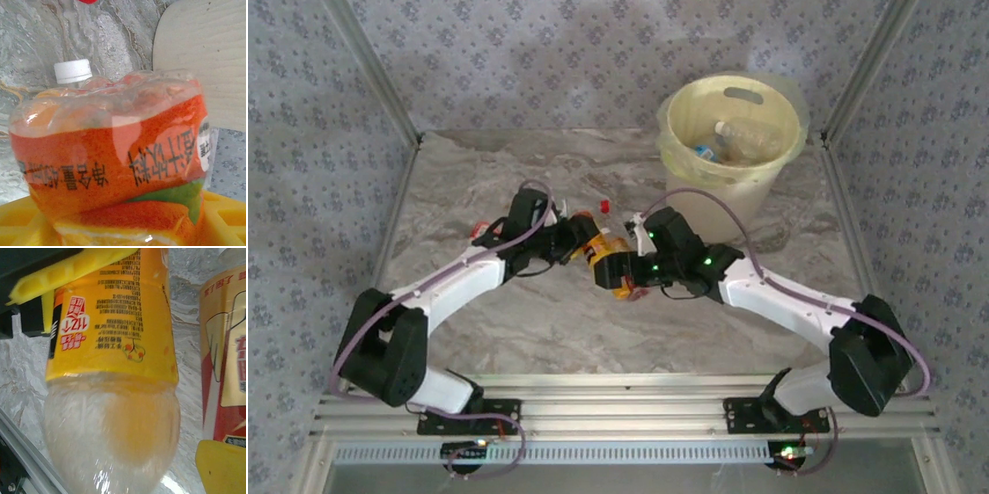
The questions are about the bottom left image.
- teleop check: sideways distance from claw to the red-labelled bottle at pixel (x=235, y=352)? Answer in a sentence.
- Centering the tool tip on the red-labelled bottle at pixel (x=235, y=352) calls for a sideways translation of 93mm right.
- how far away is the red-labelled bottle at pixel (x=235, y=352) from the camera in this shot
Answer in a sentence.
- The estimated depth of the red-labelled bottle at pixel (x=235, y=352) from the camera is 138mm.
- Teleop question: on the wrist feed, do I drive up or down to aim at the red-labelled bottle at pixel (x=235, y=352)? Answer in a sentence.
- To be aimed dead at the red-labelled bottle at pixel (x=235, y=352), I should move in my camera view up.
